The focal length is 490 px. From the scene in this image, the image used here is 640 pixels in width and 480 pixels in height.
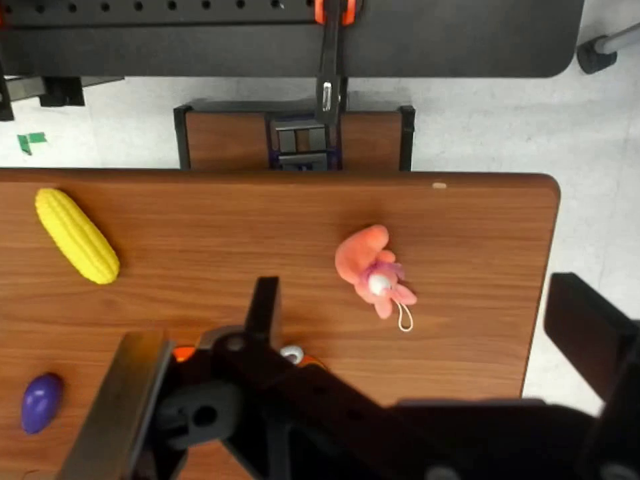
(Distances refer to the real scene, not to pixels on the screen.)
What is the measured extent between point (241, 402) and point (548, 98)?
1156 mm

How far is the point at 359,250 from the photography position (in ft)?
1.302

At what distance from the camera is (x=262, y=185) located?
1.338 ft

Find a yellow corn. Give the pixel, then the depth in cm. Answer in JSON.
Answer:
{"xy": [77, 235], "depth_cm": 42.2}

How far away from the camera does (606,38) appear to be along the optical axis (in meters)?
0.942

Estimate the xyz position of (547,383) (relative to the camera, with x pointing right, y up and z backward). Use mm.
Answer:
(655, -414, -1391)

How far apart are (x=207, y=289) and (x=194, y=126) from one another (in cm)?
74.6

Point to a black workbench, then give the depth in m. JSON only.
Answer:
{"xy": [468, 40], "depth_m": 0.351}

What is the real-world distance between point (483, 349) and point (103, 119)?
43.64 inches

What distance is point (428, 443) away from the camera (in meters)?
0.076

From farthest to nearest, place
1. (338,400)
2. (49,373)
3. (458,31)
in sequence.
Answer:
(49,373) → (458,31) → (338,400)

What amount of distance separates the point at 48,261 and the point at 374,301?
0.991 ft

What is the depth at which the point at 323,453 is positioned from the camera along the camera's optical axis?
0.273 ft

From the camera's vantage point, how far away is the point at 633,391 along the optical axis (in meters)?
0.091

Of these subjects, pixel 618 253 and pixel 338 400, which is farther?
pixel 618 253

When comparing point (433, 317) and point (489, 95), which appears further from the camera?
point (489, 95)

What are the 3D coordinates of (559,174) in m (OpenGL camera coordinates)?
(0.571, 0.156, -1.154)

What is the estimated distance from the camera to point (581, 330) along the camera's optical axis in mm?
139

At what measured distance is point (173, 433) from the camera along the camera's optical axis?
11.1 centimetres
